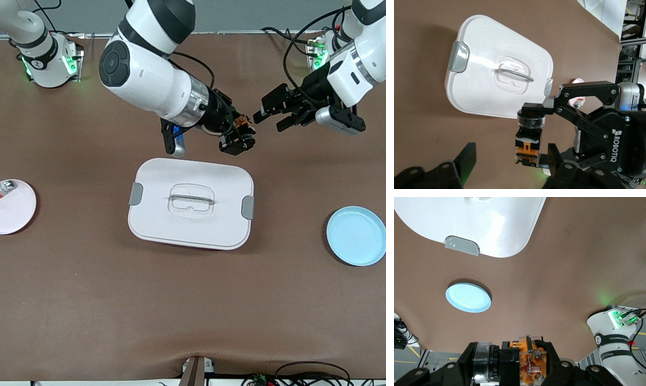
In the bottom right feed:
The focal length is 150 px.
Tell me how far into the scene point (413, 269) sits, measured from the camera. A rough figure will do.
0.55 meters.
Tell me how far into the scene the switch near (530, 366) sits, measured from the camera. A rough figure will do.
0.13 meters.
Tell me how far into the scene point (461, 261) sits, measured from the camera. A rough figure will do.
0.51 meters.
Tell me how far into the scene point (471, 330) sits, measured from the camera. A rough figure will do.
0.87 meters.
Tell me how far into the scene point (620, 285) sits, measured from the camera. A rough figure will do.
0.57 meters.
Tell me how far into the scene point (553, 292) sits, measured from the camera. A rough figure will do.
0.61 meters.
